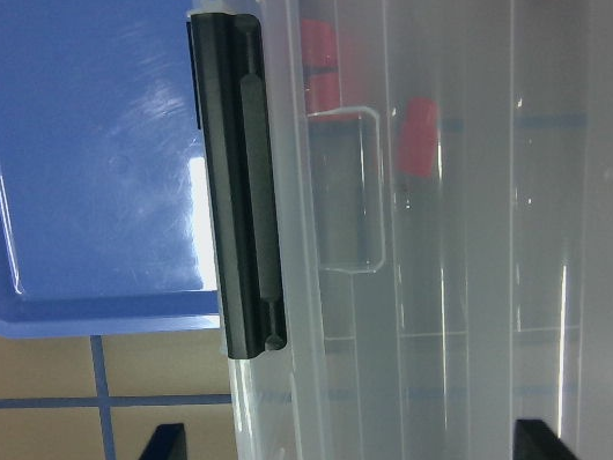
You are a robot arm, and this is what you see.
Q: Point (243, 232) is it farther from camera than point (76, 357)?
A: no
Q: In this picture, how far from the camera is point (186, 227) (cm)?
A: Maybe 45.3 centimetres.
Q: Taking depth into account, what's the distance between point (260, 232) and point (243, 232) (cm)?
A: Roughly 0.9 centimetres.
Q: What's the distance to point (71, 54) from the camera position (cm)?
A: It's 42.8 centimetres away.
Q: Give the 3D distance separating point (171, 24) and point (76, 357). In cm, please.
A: Somewhere around 29.9 centimetres.
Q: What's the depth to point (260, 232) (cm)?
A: Approximately 27.9 centimetres.
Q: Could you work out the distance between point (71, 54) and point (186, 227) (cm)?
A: Just about 16.3 centimetres.
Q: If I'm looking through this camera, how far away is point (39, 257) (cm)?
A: Maybe 46.0 centimetres.
